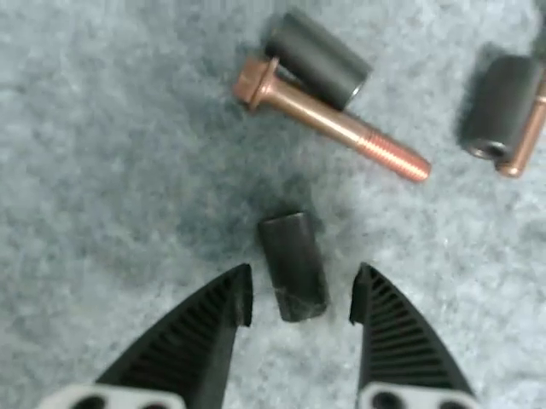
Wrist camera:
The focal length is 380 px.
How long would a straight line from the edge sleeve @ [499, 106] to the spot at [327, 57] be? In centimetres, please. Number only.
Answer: 6.2
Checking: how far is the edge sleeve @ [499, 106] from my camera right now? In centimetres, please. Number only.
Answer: 13.1
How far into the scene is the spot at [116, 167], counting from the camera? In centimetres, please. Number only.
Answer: 12.3
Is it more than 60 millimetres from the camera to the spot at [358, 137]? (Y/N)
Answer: Y
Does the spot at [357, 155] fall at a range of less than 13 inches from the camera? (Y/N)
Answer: Y
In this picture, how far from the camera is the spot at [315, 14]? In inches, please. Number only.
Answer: 5.3
